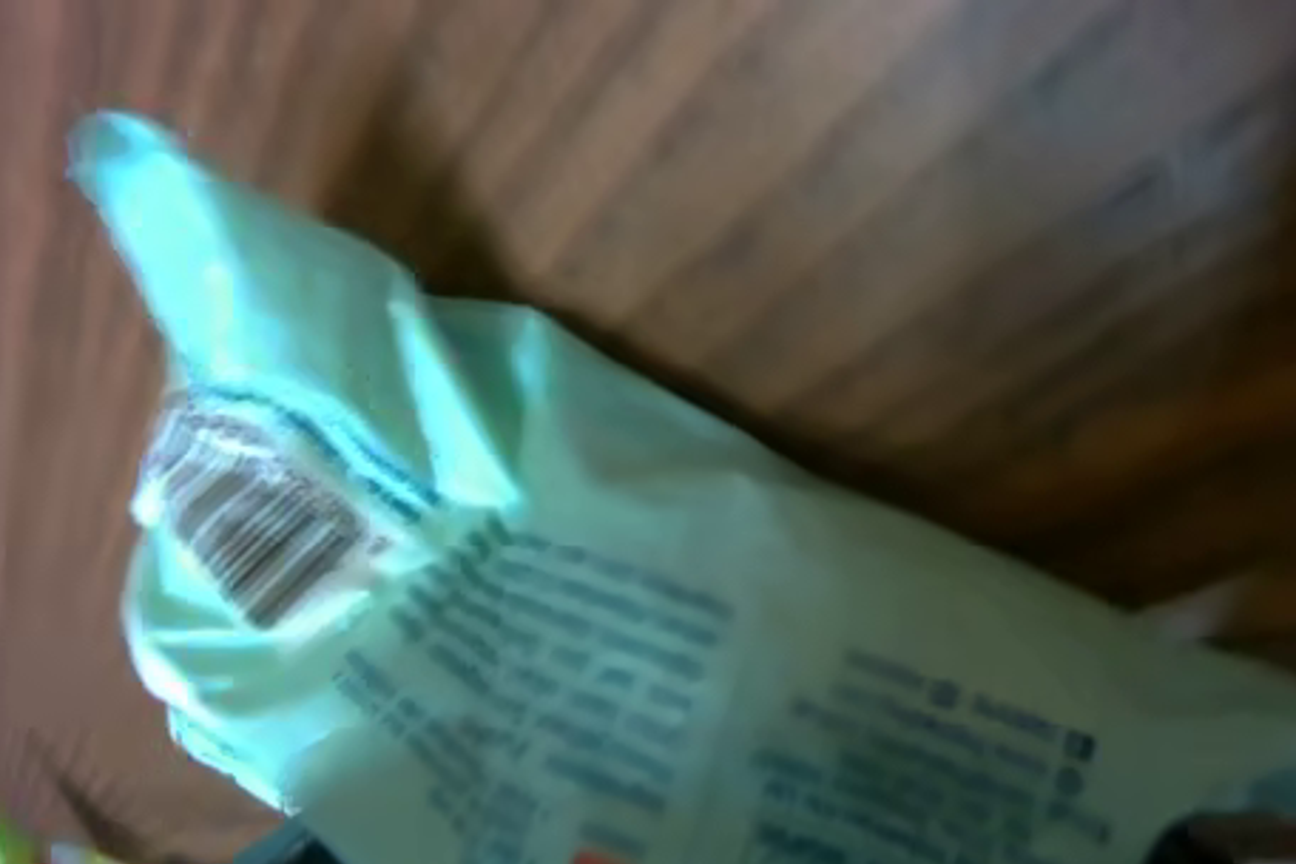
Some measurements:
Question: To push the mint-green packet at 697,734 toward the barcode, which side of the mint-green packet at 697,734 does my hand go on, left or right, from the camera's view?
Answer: right

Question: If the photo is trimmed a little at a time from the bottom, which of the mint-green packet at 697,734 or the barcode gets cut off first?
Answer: the mint-green packet

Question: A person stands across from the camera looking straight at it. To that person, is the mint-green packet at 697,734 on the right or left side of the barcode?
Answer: left

